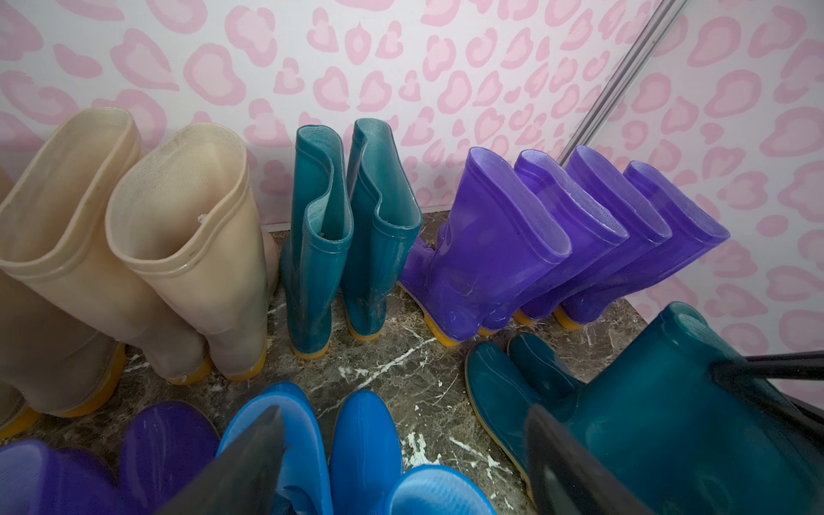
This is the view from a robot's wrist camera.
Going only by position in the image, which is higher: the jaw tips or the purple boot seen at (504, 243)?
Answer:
In the image, the purple boot seen at (504, 243) appears higher than the jaw tips.
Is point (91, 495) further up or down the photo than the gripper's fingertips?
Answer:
Point (91, 495) is further down in the photo.
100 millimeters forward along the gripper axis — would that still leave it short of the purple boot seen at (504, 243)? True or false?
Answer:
true
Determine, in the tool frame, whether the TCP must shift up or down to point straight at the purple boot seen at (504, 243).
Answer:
In the gripper frame, pointing straight at the purple boot seen at (504, 243) requires the gripper to move down.
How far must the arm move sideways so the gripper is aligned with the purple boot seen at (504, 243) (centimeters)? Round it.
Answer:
For the purple boot seen at (504, 243): 11 centimeters to the right.
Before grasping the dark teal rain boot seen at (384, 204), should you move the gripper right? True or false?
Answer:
false
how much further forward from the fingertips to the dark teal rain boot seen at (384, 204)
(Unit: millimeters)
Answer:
187 millimeters in the pointing direction.
